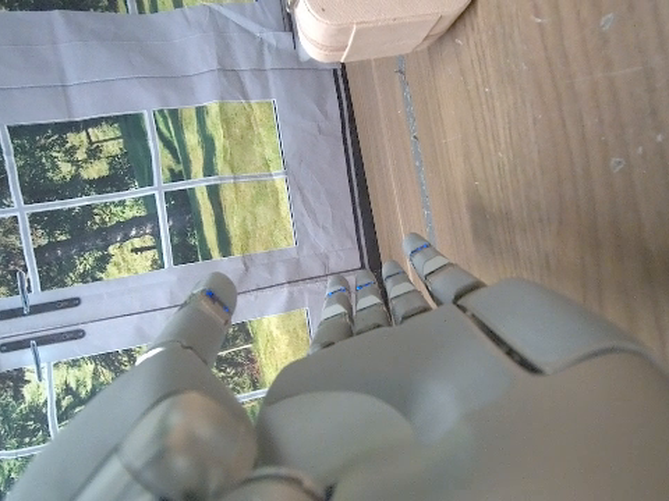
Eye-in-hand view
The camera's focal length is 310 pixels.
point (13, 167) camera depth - 50.6 centimeters
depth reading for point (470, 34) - 18.3 centimeters
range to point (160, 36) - 53.2 centimeters
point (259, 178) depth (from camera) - 53.6 centimeters
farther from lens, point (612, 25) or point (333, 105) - point (333, 105)
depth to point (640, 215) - 10.4 centimeters
